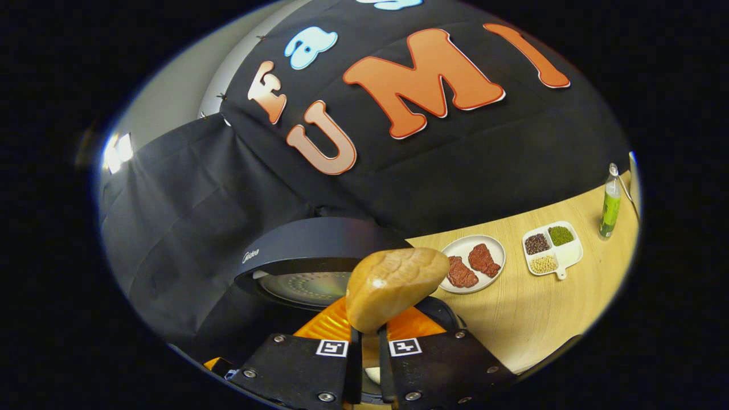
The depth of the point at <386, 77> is 36.6 cm.
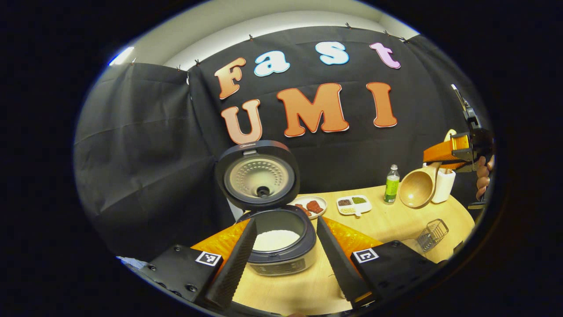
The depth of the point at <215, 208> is 99.9 cm.
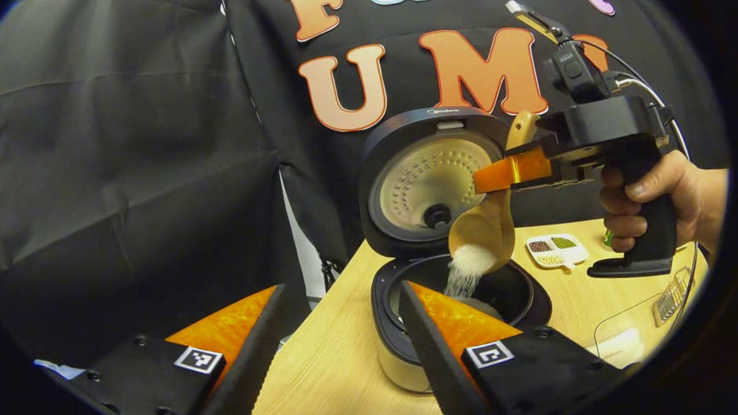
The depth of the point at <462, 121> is 27.0 cm.
